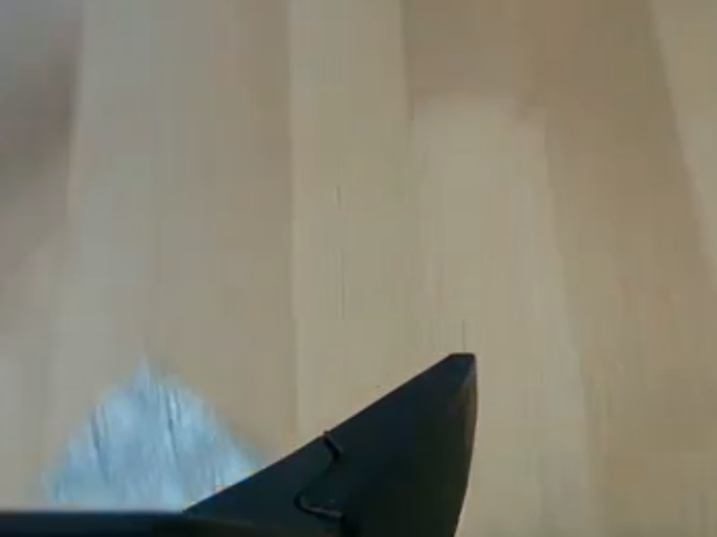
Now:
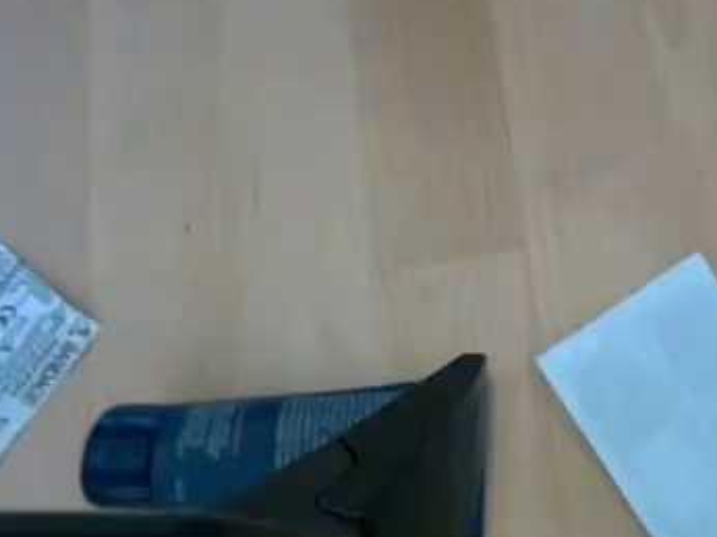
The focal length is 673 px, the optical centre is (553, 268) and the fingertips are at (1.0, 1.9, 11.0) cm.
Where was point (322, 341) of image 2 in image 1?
[538, 522]
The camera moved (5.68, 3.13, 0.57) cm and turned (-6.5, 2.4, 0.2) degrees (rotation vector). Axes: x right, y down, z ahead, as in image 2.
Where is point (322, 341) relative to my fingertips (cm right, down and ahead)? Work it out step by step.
Match in image 1: (538, 522)
Lens distortion: small
Corrected for the turn = (538, 522) rotated by (6.5, -2.4, -0.2) degrees = (511, 438)
Disparity in x = 511 − 322 = 189 px
Pixels from centre = 511 − 553 = -42 px
Depth = (focal length × move right − pixels from centre × move ahead) ÷ disparity = (673 × 5.68 − (-42) × 0.57) ÷ 189 = (3822.64 − (-23.94)) ÷ 189 = 3846.58 ÷ 189 = 20.4 cm
Right of the camera = (x − centre x) × depth ÷ focal length = (322 − 553) × 20.4 ÷ 673 = -7.0 cm
Down from the camera = (y − centre y) × depth ÷ focal length = (341 − 268) × 20.4 ÷ 673 = 2.2 cm
Offset = (right, down, depth) − fingertips = (-7.0, 2.2, 20.4) − (1.0, 1.9, 11.0) = (-8.0, 0.3, 9.4) cm
Between the fingers? no
